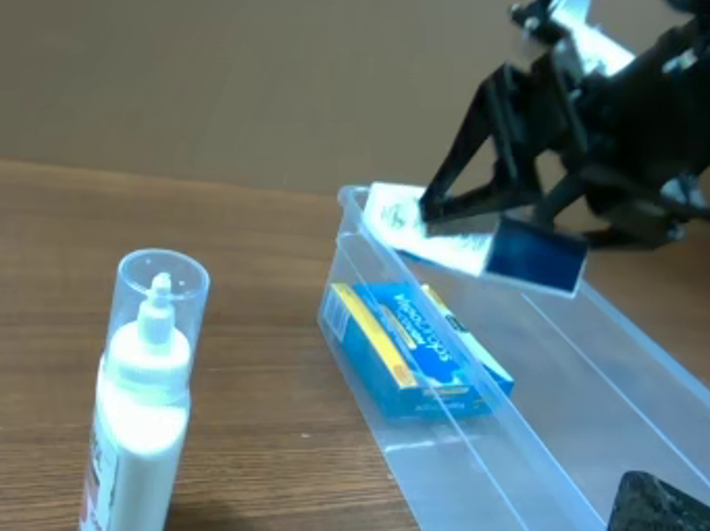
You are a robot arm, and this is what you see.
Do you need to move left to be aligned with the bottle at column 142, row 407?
yes
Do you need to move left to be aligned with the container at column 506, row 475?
no
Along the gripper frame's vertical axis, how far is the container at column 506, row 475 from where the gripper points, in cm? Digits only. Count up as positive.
-12.3
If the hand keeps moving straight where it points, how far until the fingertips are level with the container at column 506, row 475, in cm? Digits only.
13.6
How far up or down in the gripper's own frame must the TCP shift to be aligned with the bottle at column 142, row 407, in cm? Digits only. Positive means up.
-6.2
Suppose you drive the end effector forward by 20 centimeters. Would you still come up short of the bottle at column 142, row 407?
no
